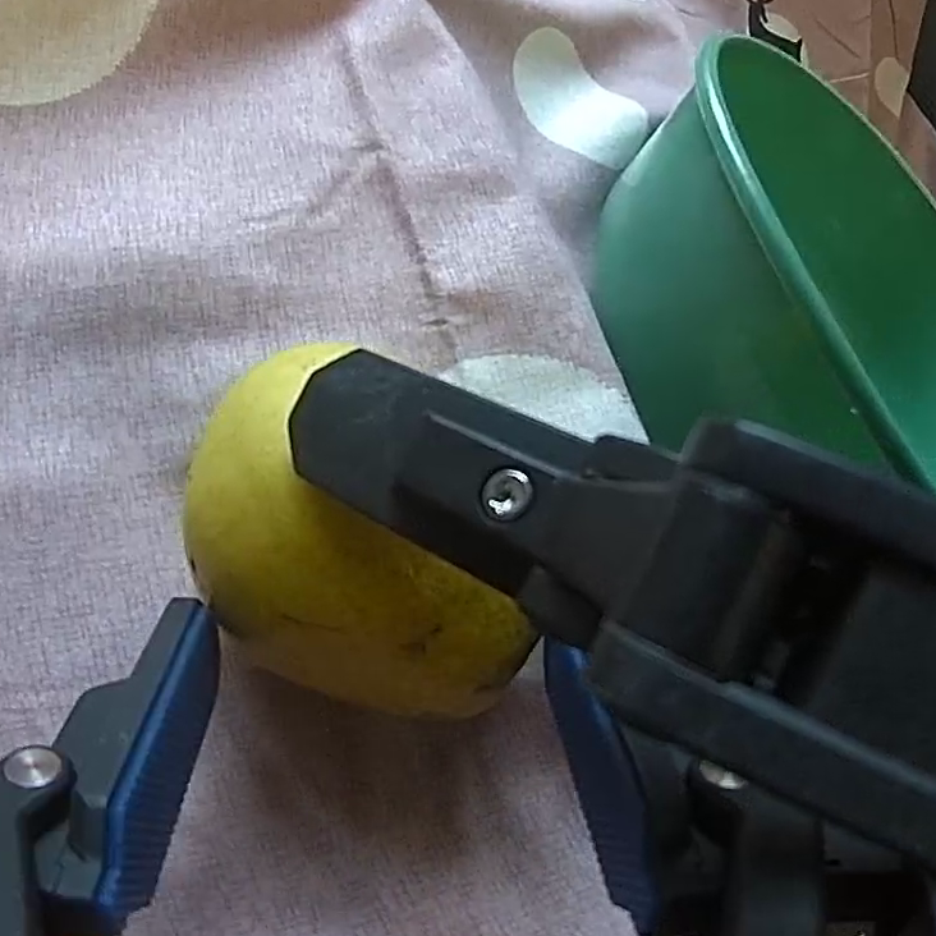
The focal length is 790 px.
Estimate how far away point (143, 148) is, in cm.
17.7
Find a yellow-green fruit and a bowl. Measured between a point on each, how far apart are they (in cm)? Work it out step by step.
Yellow-green fruit: pixel (329, 601), depth: about 10.6 cm
Bowl: pixel (784, 278), depth: about 14.0 cm
Offset across the image: about 10.1 cm
Depth offset = 14.0 - 10.6 = 3.4 cm
Total distance = sqrt(offset across the image^2 + depth offset^2) = sqrt(10.1^2 + 3.4^2) = 10.7 cm
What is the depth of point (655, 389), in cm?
17.6
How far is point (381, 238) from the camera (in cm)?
18.1
